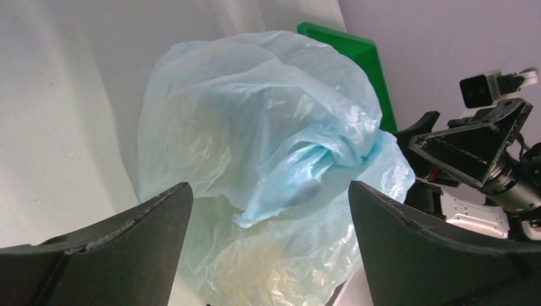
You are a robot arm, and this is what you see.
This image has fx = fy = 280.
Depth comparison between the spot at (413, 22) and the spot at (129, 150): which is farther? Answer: The spot at (413, 22).
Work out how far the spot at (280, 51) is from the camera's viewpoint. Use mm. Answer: 211 millimetres.
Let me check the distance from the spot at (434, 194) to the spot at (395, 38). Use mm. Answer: 452 millimetres.
